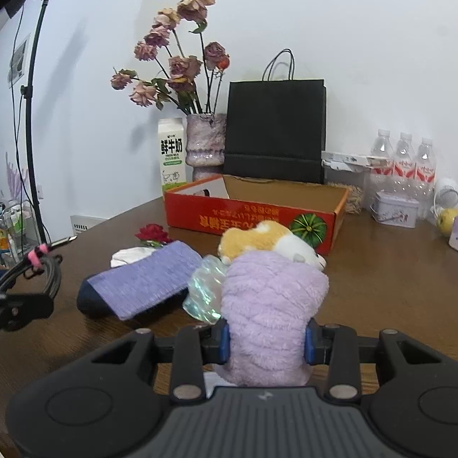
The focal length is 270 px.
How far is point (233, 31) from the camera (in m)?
0.60
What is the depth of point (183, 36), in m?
0.64
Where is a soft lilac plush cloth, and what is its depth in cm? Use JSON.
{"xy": [270, 294], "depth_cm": 11.6}
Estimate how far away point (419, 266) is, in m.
0.39
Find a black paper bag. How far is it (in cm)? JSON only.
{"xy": [276, 120], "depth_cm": 58.6}
